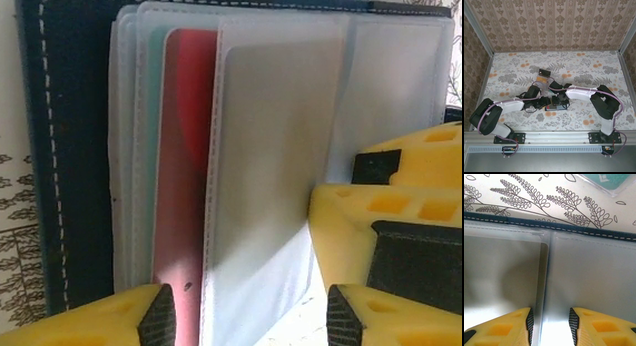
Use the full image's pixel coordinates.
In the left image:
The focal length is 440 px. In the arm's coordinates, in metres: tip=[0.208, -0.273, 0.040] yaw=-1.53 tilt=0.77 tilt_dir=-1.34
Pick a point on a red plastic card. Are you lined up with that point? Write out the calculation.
Red plastic card: pixel (186, 211)
Going straight down, the gripper lands at: (211, 277)
Gap right in the picture ≈ -0.005 m
Gap up in the picture ≈ 0.019 m
Picture right, in the arm's axes = (cos(yaw), sin(yaw)) = (cos(-1.53), sin(-1.53)) = (0.041, -0.999)
Picture up, in the arm's axes = (-sin(yaw), cos(yaw)) = (0.999, 0.041)
Move = gap right * picture right + gap up * picture up = -0.005 * (0.041, -0.999) + 0.019 * (0.999, 0.041) = (0.019, 0.006) m
Goal = tip + move = (0.208, -0.273) + (0.019, 0.006) = (0.227, -0.267) m
Distance to move = sqrt(0.019^2 + 0.006^2) = 0.01992 m
Lined up (within 0.02 m)? 0.01992 < 0.02, so yes
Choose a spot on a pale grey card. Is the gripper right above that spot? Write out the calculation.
Pale grey card: pixel (267, 178)
Going straight down, the gripper lands at: (211, 277)
Gap right in the picture ≈ 0.021 m
Gap up in the picture ≈ 0.019 m
Picture right, in the arm's axes = (cos(yaw), sin(yaw)) = (cos(-1.53), sin(-1.53)) = (0.041, -0.999)
Picture up, in the arm's axes = (-sin(yaw), cos(yaw)) = (0.999, 0.041)
Move = gap right * picture right + gap up * picture up = 0.021 * (0.041, -0.999) + 0.019 * (0.999, 0.041) = (0.020, -0.020) m
Goal = tip + move = (0.208, -0.273) + (0.020, -0.020) = (0.228, -0.293) m
Distance to move = sqrt(0.020^2 + (-0.020)^2) = 0.028 m
Lined up (within 0.02 m)? 0.028 >= 0.02, so no
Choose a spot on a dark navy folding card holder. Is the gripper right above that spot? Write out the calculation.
Dark navy folding card holder: pixel (67, 157)
Going straight down, the gripper lands at: (211, 277)
Gap right in the picture ≈ -0.026 m
Gap up in the picture ≈ 0.035 m
Picture right, in the arm's axes = (cos(yaw), sin(yaw)) = (cos(-1.53), sin(-1.53)) = (0.041, -0.999)
Picture up, in the arm's axes = (-sin(yaw), cos(yaw)) = (0.999, 0.041)
Move = gap right * picture right + gap up * picture up = -0.026 * (0.041, -0.999) + 0.035 * (0.999, 0.041) = (0.034, 0.027) m
Goal = tip + move = (0.208, -0.273) + (0.034, 0.027) = (0.242, -0.246) m
Distance to move = sqrt(0.034^2 + 0.027^2) = 0.043 m
Lined up (within 0.02 m)? 0.043 >= 0.02, so no
